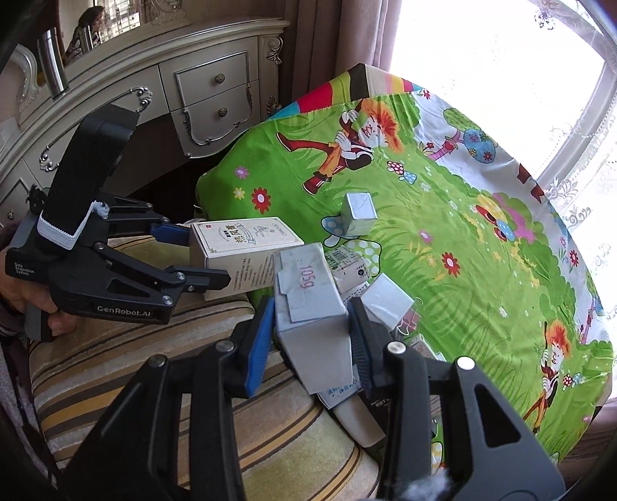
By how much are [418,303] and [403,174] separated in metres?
0.236

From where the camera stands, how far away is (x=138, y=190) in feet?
3.102

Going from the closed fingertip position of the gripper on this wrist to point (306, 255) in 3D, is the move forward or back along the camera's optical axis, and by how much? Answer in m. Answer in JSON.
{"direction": "forward", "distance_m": 0.019}

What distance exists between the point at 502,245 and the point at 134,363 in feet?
1.790

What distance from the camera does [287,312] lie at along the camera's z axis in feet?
0.359

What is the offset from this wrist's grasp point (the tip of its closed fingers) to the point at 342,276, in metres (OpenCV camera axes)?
(0.026, -0.004, 0.080)

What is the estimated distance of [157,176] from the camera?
3.159 feet

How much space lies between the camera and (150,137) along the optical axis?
803mm

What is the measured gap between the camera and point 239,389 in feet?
0.208

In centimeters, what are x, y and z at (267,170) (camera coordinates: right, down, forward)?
(-6.3, -9.9, 32.7)

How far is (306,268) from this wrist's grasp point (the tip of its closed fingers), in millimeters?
22

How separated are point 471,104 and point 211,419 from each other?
2.498 ft

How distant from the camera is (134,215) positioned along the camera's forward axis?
6.22 inches

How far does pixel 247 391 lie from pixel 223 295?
0.471 feet

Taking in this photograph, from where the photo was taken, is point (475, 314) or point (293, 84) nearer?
point (475, 314)

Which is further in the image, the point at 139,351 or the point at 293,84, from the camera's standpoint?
the point at 293,84

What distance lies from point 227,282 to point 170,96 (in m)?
0.562

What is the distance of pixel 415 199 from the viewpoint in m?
0.365

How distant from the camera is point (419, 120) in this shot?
46.2 cm

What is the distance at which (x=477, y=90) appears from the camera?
0.426m

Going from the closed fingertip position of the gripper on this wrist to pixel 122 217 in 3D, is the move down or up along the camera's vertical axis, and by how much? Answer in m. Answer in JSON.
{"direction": "up", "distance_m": 0.055}

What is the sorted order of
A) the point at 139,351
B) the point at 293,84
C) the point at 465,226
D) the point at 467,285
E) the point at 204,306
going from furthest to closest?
1. the point at 293,84
2. the point at 465,226
3. the point at 467,285
4. the point at 204,306
5. the point at 139,351

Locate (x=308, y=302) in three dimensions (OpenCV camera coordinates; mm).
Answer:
(-2, 31, 113)

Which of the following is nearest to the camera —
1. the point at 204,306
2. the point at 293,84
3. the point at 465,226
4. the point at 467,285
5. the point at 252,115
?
the point at 204,306

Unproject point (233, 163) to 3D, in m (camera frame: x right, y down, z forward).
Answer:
(-0.114, -0.112, 0.320)

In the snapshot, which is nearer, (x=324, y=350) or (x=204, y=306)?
(x=324, y=350)

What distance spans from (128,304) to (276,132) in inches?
12.78
